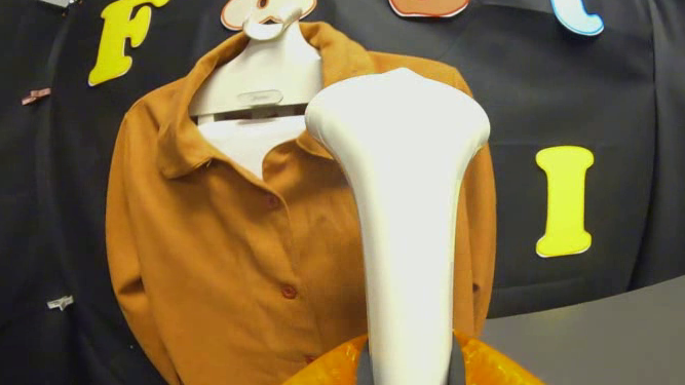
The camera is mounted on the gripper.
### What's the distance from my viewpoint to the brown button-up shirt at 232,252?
33.2 centimetres.

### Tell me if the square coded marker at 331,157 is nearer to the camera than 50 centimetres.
Square coded marker not found.

